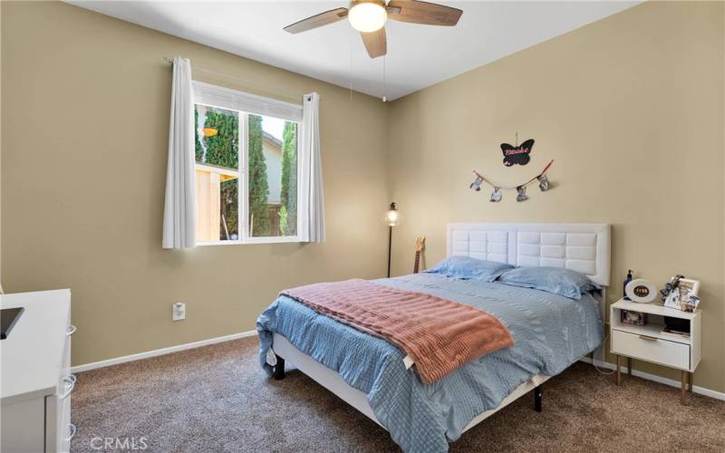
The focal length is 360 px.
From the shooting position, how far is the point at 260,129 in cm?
385

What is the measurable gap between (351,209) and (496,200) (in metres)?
1.72

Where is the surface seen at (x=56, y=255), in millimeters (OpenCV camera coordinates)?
(-2296, 214, 2707)

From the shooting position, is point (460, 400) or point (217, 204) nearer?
point (460, 400)

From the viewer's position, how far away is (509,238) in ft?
11.6

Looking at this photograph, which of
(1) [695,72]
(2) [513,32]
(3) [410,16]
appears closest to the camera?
(3) [410,16]

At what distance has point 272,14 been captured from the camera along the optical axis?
113 inches

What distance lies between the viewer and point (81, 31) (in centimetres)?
279

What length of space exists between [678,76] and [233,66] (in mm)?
3722

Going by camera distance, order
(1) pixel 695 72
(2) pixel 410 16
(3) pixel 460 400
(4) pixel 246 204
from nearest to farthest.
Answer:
(3) pixel 460 400
(2) pixel 410 16
(1) pixel 695 72
(4) pixel 246 204

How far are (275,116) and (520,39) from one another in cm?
249

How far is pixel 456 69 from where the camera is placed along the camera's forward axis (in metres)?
3.90

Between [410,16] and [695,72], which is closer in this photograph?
[410,16]

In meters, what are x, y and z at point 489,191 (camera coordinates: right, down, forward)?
(1.33, -0.37, 3.78)

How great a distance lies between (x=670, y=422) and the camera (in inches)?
85.4

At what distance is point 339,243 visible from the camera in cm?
442

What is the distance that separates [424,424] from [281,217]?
2.91 m

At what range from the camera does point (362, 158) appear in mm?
4637

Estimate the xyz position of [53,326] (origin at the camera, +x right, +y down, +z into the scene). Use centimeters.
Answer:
(-115, 37, 134)

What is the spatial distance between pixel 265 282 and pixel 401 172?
7.33 feet

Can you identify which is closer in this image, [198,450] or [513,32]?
[198,450]

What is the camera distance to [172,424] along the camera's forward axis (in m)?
2.12

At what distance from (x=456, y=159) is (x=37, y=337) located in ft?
12.4
